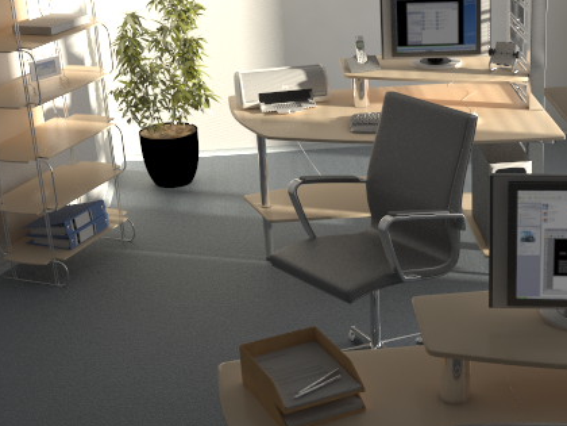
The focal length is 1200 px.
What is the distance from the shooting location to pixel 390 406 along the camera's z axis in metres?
3.11

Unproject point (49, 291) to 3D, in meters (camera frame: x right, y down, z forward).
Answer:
(-1.08, 0.37, 5.75)

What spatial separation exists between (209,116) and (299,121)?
196 centimetres

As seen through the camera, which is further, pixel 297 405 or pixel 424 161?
pixel 424 161

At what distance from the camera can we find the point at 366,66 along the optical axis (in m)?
5.70

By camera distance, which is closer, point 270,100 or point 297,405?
point 297,405

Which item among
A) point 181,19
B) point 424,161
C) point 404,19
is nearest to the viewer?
point 424,161

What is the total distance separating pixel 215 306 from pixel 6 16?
166cm

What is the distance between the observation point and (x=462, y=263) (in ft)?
18.8

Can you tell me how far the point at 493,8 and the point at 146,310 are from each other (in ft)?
10.1

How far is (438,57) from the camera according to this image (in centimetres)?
569

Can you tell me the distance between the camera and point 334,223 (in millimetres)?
6322

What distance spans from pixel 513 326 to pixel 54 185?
9.80 feet

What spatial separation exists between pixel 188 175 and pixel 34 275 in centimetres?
132

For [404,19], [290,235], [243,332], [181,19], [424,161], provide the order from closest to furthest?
[424,161] < [243,332] < [404,19] < [290,235] < [181,19]

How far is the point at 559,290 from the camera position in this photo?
10.1ft

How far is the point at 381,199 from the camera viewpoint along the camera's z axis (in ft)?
15.6

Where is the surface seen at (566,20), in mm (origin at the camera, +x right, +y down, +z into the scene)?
(1734, -1181, 7282)

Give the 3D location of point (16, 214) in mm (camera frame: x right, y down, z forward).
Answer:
(-1276, 12, 5986)

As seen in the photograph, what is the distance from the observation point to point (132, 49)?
21.9ft

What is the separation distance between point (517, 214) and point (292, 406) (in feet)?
2.47

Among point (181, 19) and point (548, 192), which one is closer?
point (548, 192)

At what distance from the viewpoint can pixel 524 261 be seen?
308cm
